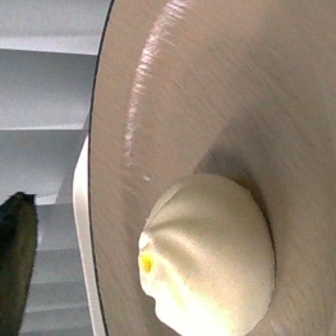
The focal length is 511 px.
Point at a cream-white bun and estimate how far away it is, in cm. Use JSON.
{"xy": [208, 258], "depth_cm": 16.1}
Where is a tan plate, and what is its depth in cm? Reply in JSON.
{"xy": [279, 37], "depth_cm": 16.5}
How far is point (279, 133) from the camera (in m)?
0.170
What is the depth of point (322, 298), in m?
0.147
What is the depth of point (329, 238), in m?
0.145
